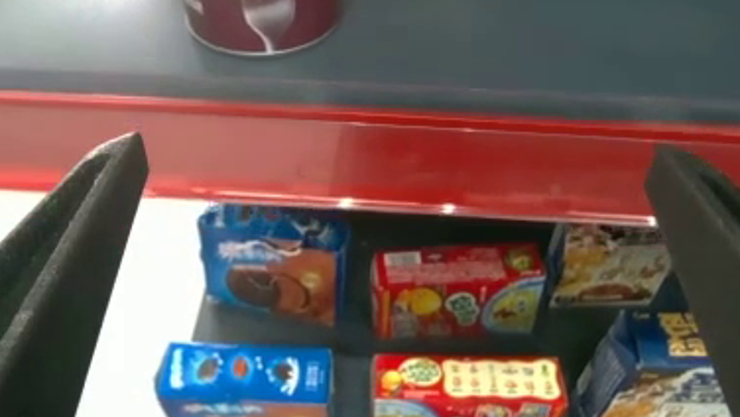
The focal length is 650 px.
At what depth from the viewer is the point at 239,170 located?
24.6cm

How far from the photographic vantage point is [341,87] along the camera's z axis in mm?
236

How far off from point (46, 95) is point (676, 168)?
218 millimetres

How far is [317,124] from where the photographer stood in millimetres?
237

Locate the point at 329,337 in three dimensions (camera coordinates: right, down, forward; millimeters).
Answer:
(-38, 120, 601)

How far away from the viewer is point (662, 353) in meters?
0.447

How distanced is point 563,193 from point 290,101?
0.109 meters

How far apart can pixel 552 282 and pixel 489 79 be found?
413 millimetres

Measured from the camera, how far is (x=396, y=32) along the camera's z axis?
258 millimetres

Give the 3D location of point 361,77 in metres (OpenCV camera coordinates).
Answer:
(-0.003, -0.049, 0.239)

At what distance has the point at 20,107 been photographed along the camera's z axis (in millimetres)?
238

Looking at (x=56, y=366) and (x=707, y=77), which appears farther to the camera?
(x=707, y=77)

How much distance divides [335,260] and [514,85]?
1.155 ft

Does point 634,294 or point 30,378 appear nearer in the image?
point 30,378

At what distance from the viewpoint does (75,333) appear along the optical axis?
94mm

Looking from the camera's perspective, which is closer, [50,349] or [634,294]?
[50,349]

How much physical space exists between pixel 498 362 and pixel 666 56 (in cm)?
31.4

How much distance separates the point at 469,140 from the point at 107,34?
0.150m

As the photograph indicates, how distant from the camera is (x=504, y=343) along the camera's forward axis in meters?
0.599

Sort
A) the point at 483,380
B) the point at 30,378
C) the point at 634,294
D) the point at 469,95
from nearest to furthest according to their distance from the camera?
the point at 30,378 < the point at 469,95 < the point at 483,380 < the point at 634,294

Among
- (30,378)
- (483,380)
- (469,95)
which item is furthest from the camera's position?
(483,380)

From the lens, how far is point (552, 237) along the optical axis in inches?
23.00

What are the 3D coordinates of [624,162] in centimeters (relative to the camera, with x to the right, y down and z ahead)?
(9.4, -1.7, 23.9)
